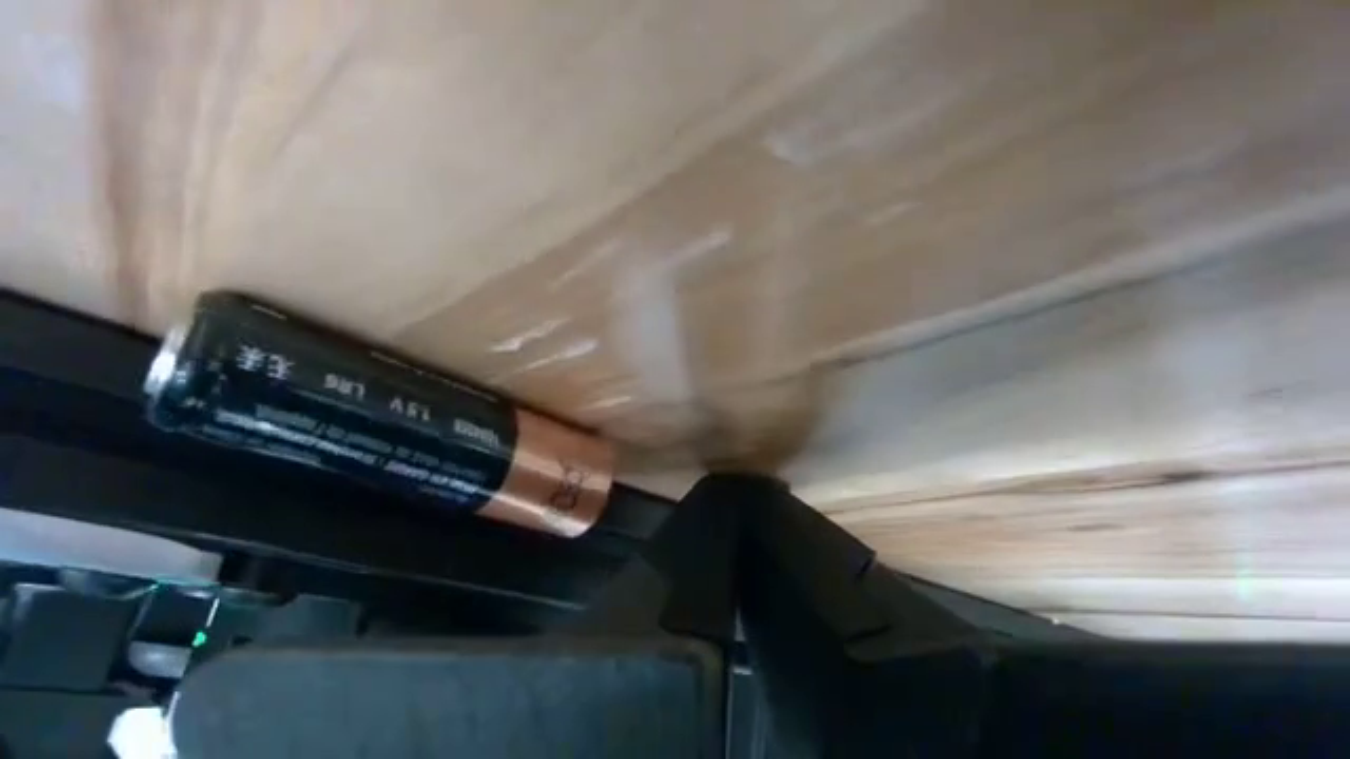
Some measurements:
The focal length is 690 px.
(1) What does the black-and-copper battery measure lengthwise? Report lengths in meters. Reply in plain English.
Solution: The actual length of the black-and-copper battery is close to 0.056 m.
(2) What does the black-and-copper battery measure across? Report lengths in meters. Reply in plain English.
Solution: In reality, the black-and-copper battery is 0.017 m wide.
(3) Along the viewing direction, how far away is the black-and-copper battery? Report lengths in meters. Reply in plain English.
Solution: The distance from the camera to the black-and-copper battery is 0.080 m.
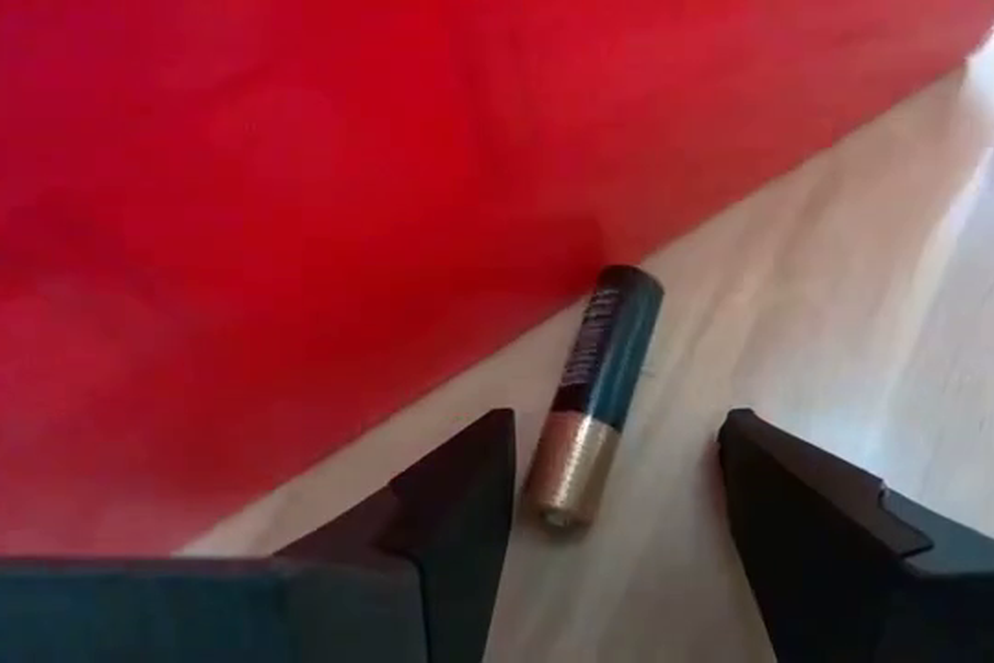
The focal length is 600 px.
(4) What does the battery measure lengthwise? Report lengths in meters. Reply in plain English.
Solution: The actual length of the battery is close to 0.049 m.
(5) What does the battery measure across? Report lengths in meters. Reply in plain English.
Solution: In reality, the battery is 0.013 m wide.
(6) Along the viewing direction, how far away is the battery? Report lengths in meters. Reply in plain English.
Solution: The distance from the camera to the battery is 0.102 m.
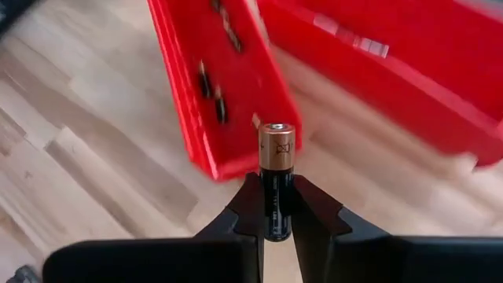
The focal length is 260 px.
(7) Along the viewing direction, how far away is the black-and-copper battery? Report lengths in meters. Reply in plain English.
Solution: The distance from the camera to the black-and-copper battery is 0.090 m.
